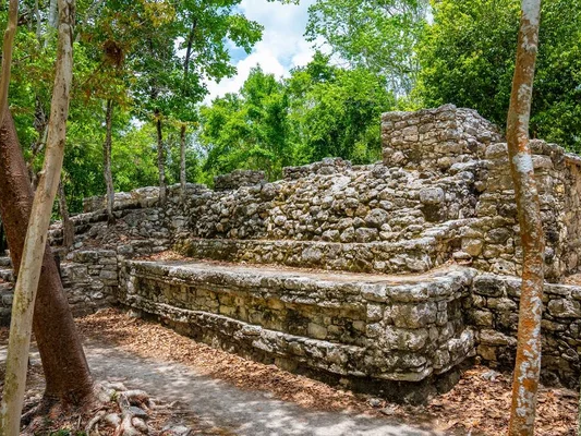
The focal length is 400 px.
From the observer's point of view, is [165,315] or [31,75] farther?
[165,315]

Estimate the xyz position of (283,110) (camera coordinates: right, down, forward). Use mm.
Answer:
(-309, -5236, 19519)

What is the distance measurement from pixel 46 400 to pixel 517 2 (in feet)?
48.8

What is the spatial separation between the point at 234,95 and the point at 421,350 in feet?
74.4

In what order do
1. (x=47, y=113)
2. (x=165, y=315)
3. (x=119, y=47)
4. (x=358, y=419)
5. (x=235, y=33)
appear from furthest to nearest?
(x=235, y=33) > (x=47, y=113) > (x=165, y=315) > (x=119, y=47) > (x=358, y=419)

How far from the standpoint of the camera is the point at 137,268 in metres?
8.51

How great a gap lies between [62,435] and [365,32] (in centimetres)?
2328

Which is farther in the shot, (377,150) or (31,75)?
(377,150)

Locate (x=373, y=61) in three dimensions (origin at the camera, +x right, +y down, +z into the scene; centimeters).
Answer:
(476, -897, 2280)

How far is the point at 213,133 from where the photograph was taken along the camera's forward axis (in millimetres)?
20588

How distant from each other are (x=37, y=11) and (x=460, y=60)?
445 inches

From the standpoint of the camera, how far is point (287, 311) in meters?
5.32

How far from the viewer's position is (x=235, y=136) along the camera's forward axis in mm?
19327

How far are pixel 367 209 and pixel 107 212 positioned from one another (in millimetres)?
8718

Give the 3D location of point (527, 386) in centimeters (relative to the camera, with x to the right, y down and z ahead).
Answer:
(170, 121, 282)

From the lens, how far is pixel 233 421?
163 inches

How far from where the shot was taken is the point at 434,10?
16.3 meters

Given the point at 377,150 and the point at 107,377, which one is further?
the point at 377,150

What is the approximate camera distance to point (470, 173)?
257 inches

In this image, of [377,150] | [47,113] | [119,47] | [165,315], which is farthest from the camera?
[377,150]

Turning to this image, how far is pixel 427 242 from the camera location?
211 inches

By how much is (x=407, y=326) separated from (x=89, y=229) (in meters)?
11.0

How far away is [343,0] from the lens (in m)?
23.8
